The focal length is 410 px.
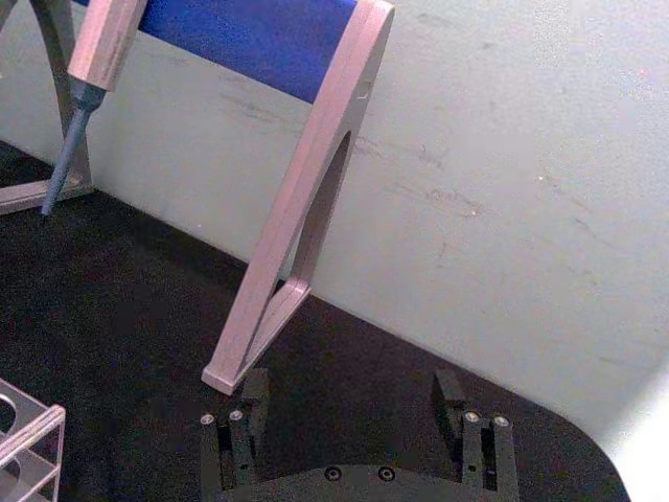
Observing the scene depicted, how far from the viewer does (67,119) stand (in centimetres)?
41.4

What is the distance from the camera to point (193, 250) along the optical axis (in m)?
0.446

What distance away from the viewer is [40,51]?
18.06 inches

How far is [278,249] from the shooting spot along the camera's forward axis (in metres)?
0.275

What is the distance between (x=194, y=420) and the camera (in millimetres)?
273

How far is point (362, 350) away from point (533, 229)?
0.640 ft

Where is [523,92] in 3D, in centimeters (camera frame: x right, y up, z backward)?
(15.8, 13.1, -33.8)

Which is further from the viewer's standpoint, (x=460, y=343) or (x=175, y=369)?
(x=460, y=343)

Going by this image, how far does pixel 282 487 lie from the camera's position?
9.9 cm

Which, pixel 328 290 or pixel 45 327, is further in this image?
pixel 328 290

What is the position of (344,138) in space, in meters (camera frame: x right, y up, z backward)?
(0.009, 0.081, -0.295)

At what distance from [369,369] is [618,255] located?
24.4 cm

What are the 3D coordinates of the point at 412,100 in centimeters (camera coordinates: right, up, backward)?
(7.1, 13.3, -36.4)

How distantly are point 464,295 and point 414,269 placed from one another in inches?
2.22

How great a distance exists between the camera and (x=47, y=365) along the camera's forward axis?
268mm

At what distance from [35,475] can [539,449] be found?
0.379 metres

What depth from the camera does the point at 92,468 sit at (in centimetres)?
22.6

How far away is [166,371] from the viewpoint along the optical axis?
0.297 metres

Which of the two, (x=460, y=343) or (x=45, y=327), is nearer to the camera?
(x=45, y=327)

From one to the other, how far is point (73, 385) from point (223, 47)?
0.241 meters

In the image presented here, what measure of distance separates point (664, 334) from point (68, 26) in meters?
0.604

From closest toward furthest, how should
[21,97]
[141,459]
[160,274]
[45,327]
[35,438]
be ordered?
[35,438] < [141,459] < [45,327] < [160,274] < [21,97]

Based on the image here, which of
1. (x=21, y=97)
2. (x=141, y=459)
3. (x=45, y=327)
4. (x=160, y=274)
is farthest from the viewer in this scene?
(x=21, y=97)
